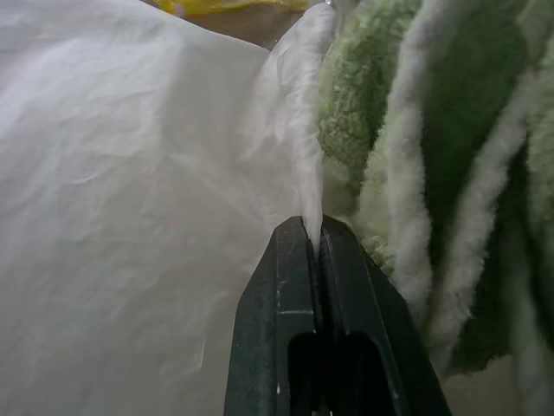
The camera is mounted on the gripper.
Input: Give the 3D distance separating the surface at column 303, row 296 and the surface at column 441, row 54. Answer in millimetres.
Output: About 59mm.
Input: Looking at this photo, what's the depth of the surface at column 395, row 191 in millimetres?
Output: 73mm or so.
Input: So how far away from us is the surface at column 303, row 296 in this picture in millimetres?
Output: Around 63mm.
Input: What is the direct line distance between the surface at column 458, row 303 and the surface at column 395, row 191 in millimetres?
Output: Looks like 27mm.
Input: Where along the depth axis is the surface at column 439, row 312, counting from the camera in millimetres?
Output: Roughly 73mm.
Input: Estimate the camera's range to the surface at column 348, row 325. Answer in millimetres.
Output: Looks like 59mm.
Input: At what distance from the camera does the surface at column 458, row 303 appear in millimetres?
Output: Roughly 71mm.
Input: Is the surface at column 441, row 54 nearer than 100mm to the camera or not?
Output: yes
